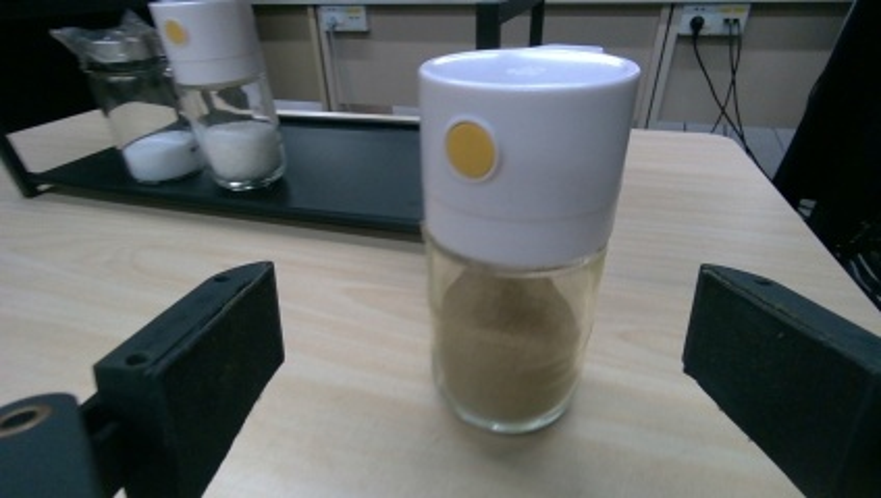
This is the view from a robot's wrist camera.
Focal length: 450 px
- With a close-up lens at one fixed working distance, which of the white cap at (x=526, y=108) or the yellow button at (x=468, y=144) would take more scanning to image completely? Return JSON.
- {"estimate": "the white cap"}
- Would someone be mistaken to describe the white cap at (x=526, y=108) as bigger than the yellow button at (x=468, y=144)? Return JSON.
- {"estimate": "no"}
